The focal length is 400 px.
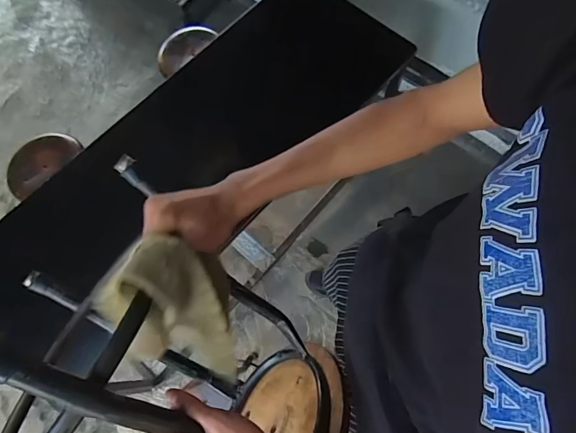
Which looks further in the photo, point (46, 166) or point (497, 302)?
point (46, 166)

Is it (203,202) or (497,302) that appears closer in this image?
(497,302)

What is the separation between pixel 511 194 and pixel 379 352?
235 mm

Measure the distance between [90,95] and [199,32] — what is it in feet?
2.168

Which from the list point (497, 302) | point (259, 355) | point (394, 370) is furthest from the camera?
point (259, 355)

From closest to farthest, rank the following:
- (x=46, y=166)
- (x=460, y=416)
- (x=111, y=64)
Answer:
(x=460, y=416), (x=46, y=166), (x=111, y=64)

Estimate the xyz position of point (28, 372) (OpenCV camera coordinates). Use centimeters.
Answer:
(-18.2, 10.9, 28.4)

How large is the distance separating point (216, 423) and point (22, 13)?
2.316 metres

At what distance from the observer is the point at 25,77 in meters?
1.837

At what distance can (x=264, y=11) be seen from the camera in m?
1.187

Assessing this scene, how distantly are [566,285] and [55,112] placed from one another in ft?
6.687

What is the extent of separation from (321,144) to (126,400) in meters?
0.308

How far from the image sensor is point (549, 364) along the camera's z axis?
0.226 metres

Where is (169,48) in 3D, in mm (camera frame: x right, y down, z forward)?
(-407, -575, 1386)

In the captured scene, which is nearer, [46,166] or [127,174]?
[127,174]

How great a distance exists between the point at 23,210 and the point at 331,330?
1030 millimetres

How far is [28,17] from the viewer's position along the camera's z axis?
1945 millimetres

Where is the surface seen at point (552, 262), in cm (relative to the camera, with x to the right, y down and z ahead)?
(14.9, 2.6, 22.5)

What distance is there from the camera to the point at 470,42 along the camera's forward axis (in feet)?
4.368

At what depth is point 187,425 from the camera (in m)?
0.368

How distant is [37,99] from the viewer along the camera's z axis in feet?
5.937

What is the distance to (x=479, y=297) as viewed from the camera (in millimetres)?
289

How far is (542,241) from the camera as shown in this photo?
23.6 centimetres
